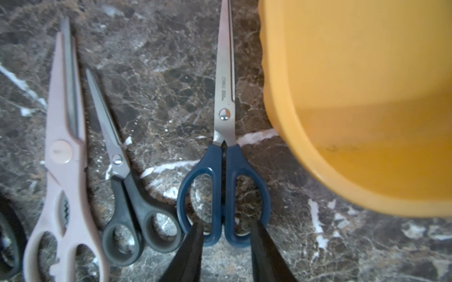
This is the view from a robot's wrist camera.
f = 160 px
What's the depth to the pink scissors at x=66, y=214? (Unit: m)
0.129 meters
